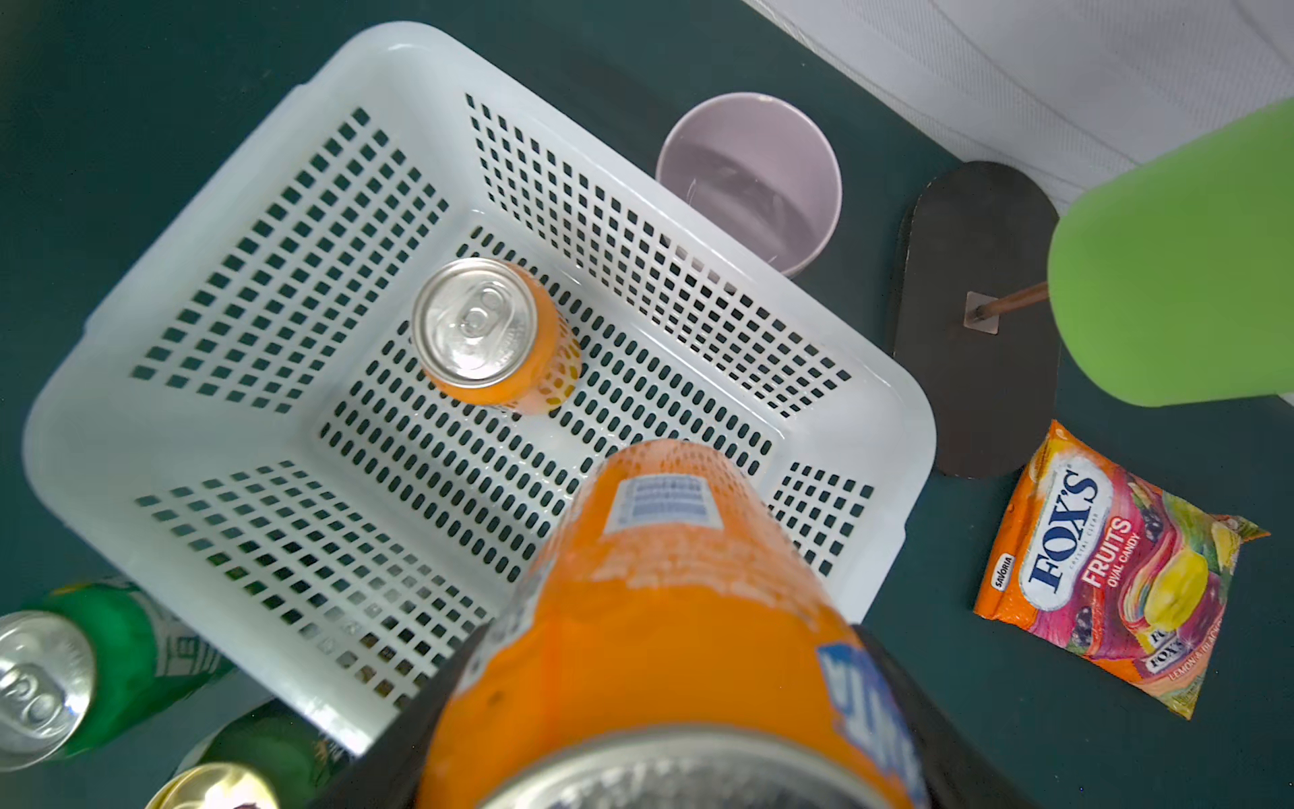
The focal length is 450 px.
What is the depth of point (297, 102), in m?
0.21
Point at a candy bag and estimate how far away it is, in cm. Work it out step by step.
Position in the image: (1113, 567)
Opposite edges: (1077, 654), (1160, 488)
Size in the image = √((1160 - 1077)² + (654 - 488)²) = 186 px
True size ≈ 12.1 cm
Depth = focal length × true size / size in the image = 450 × 12.1 / 186 = 29.3 cm
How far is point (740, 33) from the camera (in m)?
0.37
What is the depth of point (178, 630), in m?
0.20
